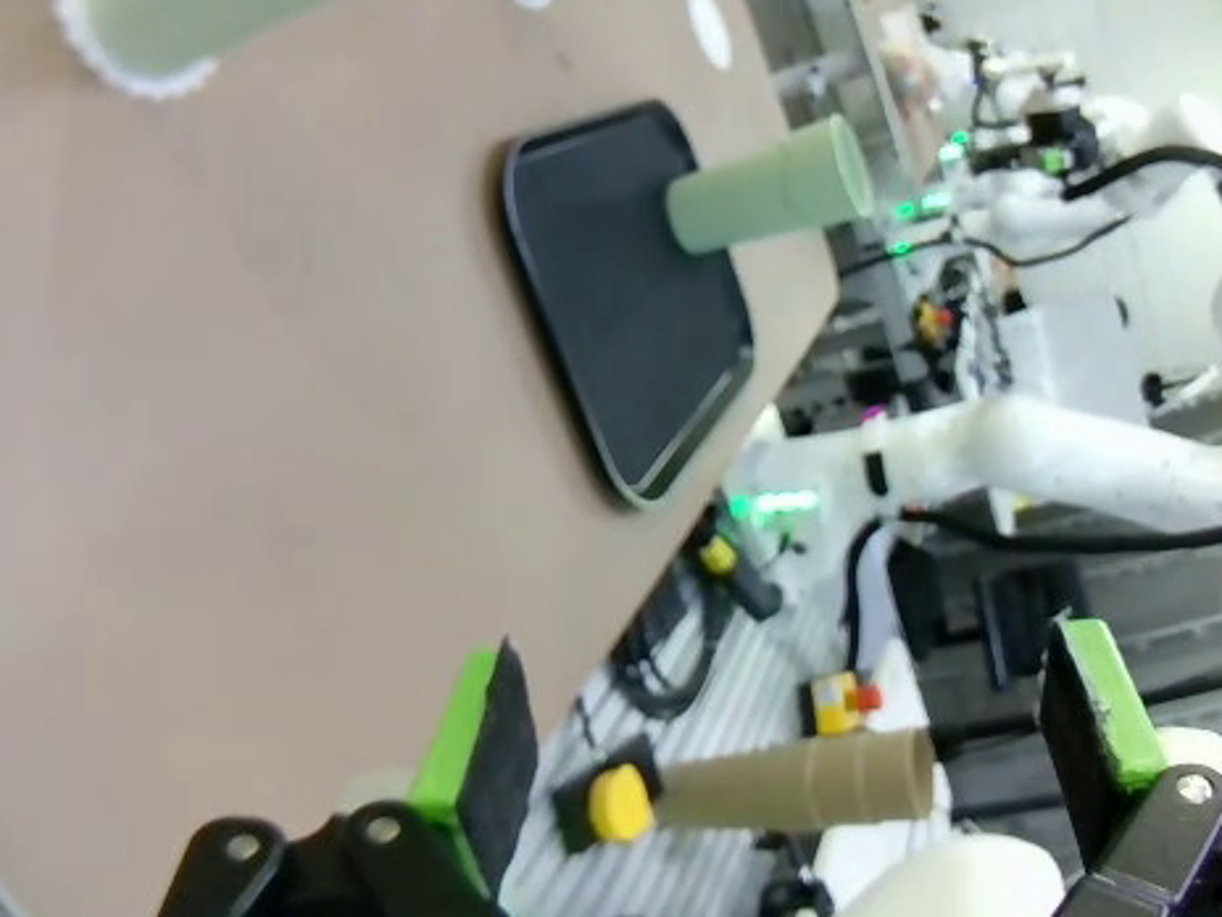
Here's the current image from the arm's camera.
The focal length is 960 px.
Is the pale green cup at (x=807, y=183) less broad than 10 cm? yes
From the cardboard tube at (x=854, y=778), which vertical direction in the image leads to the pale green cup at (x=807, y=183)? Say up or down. up
